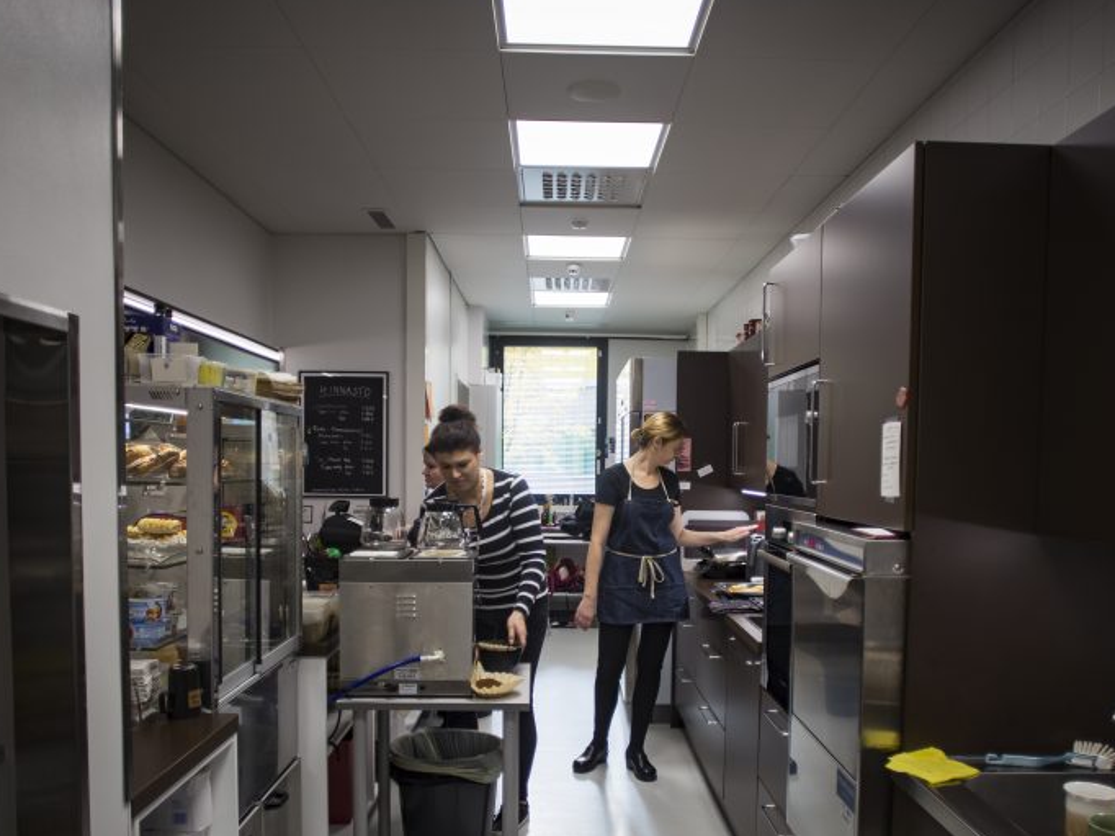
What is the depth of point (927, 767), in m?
1.718
